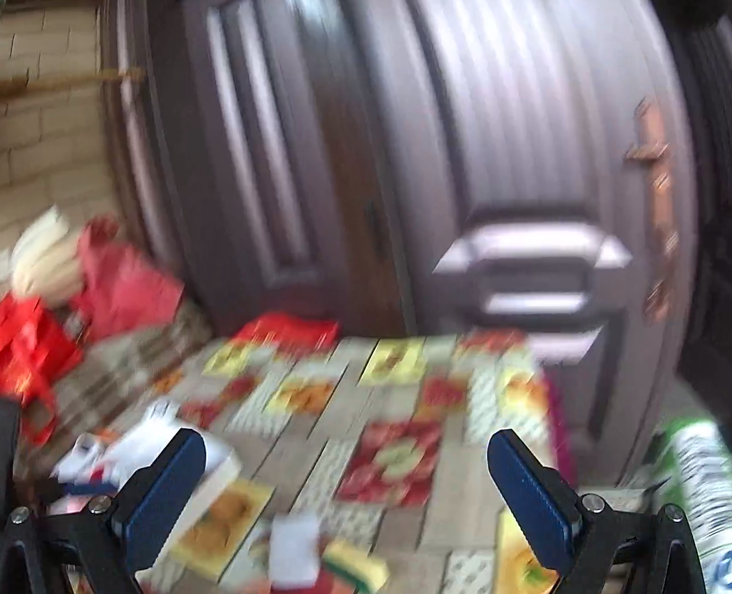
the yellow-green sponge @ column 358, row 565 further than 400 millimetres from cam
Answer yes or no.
No

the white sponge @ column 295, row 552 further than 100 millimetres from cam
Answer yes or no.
Yes

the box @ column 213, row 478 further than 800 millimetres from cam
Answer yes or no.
No

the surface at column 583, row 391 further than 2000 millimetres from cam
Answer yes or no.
No

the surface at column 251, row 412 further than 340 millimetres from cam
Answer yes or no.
Yes

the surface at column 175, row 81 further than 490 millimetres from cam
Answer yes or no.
Yes

